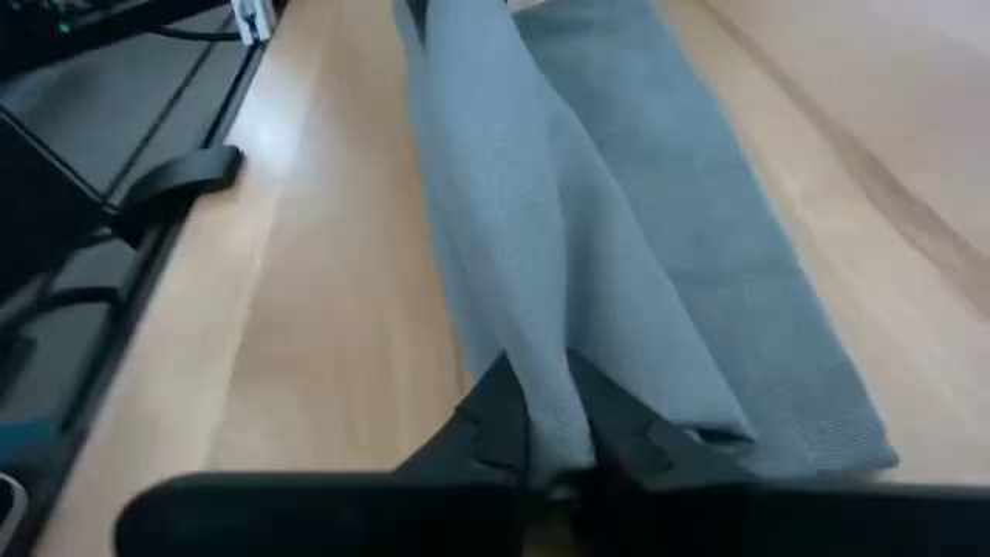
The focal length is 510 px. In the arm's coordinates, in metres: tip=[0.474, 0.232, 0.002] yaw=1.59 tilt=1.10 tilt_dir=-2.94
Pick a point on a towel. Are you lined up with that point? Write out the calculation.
Towel: pixel (542, 263)
Spot straight below the gripper: (544, 366)
Error right in the picture ≈ 0.004 m
Error up in the picture ≈ 0.014 m
Picture right, in the arm's axes = (cos(yaw), sin(yaw)) = (cos(1.59), sin(1.59)) = (-0.019, 1.000)
Picture up, in the arm's axes = (-sin(yaw), cos(yaw)) = (-1.000, -0.019)
Move = error right × picture right + error up × picture up = 0.004 × (-0.019, 1.000) + 0.014 × (-1.000, -0.019) = (-0.014, 0.004) m
New position = tip + move = (0.474, 0.232) + (-0.014, 0.004) = (0.460, 0.236) m
Length of the move = √((-0.014)² + 0.004²) = 0.015 m
Lined up (within 0.02 m)? 0.015 < 0.02, so yes
